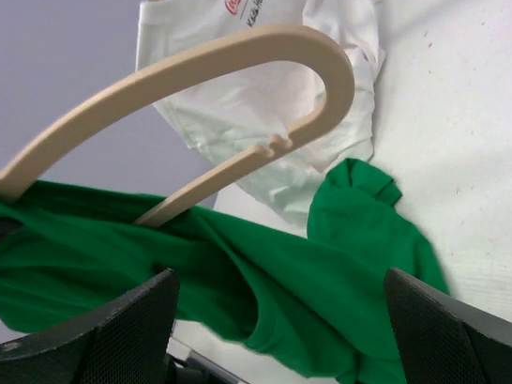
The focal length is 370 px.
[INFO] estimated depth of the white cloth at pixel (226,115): 47.7 cm.
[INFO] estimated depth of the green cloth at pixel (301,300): 30.9 cm.
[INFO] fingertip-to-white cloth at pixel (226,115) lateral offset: 7.5 cm to the left.
